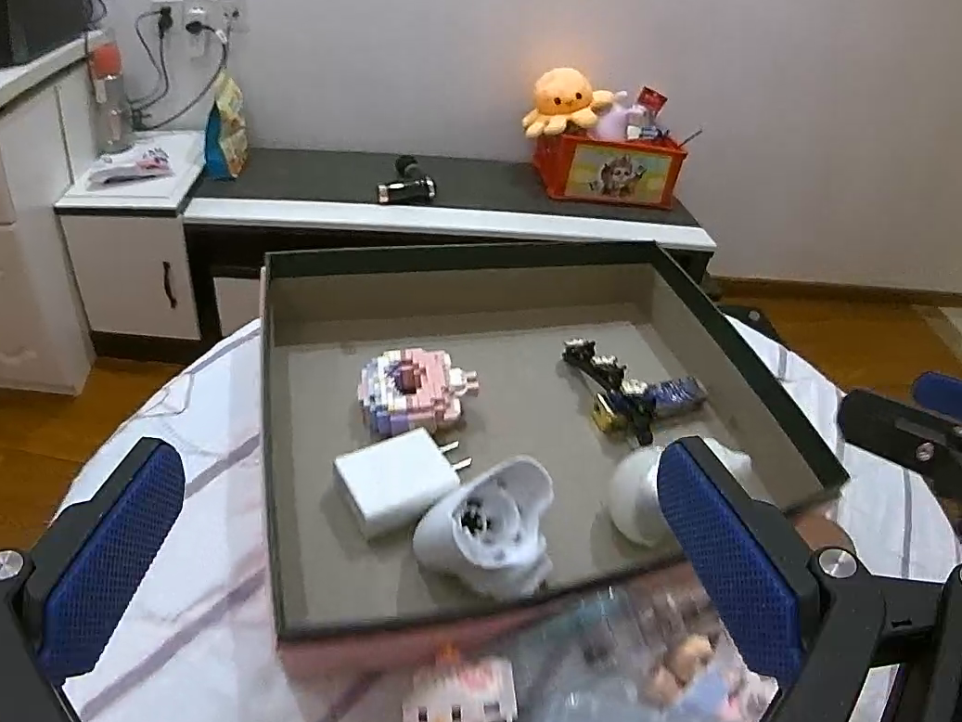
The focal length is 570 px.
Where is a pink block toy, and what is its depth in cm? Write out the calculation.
Position in the image: (412, 395)
Endpoints: (358, 398), (478, 382)
Size in the image = √((478 - 358)² + (398 - 382)²) = 121 px
True size ≈ 6.6 cm
Depth = focal length · true size / size in the image = 570 · 6.6 / 121 = 31.1 cm
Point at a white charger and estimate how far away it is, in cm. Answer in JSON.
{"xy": [395, 483], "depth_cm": 25.1}
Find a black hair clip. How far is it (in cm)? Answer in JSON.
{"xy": [607, 377], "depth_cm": 32.0}
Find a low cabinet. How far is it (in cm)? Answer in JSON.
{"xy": [449, 214], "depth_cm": 116.5}
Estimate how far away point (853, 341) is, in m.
1.591
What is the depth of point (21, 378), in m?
1.109
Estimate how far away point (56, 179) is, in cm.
103.2
